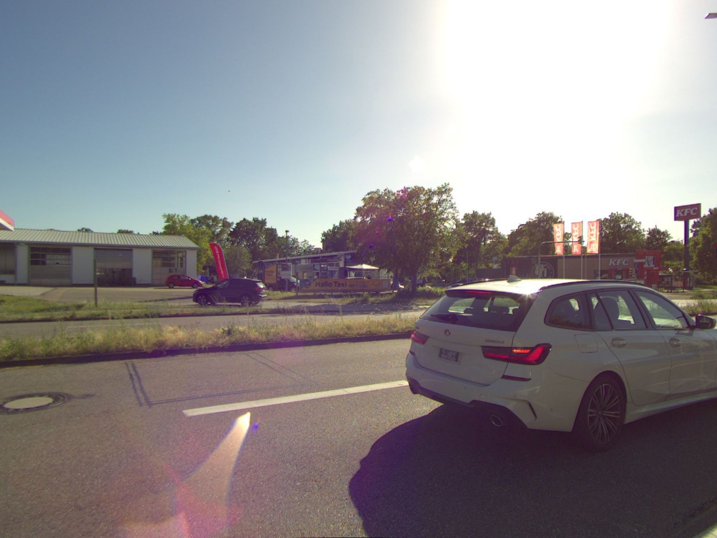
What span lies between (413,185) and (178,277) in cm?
2926

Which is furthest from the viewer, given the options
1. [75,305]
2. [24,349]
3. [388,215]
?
[388,215]

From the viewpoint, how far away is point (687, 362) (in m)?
4.66

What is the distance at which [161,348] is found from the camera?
786 centimetres

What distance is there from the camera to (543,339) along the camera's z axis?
11.9 ft

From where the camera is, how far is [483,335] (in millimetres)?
3721

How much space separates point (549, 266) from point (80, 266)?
69945 mm

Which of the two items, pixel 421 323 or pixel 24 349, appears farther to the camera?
pixel 24 349

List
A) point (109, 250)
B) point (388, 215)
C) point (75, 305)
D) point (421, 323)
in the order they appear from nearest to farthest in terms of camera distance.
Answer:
point (421, 323), point (75, 305), point (388, 215), point (109, 250)

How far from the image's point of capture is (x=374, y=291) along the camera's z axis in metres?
36.5

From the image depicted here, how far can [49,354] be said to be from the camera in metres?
7.09

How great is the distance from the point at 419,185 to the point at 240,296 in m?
15.3

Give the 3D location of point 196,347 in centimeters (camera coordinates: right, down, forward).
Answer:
(-299, 138, 805)

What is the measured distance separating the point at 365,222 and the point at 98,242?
1315 inches

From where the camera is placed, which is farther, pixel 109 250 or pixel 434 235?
pixel 109 250

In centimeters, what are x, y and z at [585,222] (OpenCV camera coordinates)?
(2916, -579, 5746)

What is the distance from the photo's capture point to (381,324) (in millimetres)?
10719

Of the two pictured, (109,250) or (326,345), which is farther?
(109,250)

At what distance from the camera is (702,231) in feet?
200

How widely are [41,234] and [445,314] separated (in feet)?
190

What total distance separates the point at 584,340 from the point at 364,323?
703 cm

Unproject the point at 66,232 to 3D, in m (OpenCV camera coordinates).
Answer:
(-35.08, -4.24, 52.21)

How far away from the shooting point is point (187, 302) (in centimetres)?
2396
